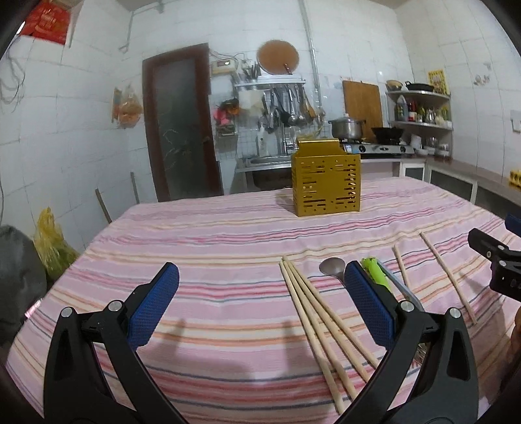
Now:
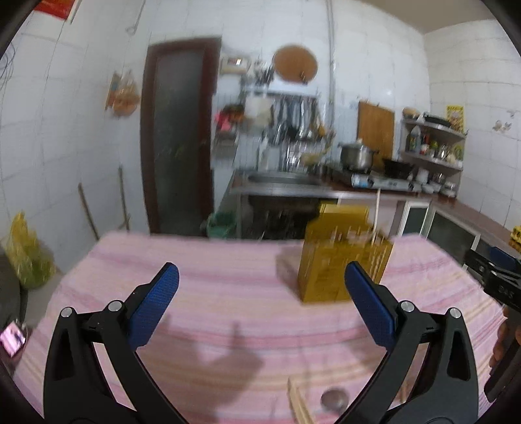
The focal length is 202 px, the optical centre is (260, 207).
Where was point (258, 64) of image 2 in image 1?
[245, 62]
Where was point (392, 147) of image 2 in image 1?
[382, 119]
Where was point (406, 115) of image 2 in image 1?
[390, 87]
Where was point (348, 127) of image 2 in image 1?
[336, 106]
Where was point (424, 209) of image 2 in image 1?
[420, 168]
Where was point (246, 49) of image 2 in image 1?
[232, 51]
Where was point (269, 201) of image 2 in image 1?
[272, 177]
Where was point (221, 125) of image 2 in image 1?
[220, 120]
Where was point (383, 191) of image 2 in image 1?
[375, 156]
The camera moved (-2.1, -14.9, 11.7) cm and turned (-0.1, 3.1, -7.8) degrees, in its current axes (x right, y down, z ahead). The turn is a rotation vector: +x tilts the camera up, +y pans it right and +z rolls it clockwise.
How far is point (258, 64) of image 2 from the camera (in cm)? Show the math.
In image 1: (245, 62)
Lens distortion: too large to triangulate
Depth ≈ 126.5 cm
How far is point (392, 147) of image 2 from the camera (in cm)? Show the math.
In image 1: (382, 119)
Lens distortion: too large to triangulate
Depth ≈ 155.6 cm
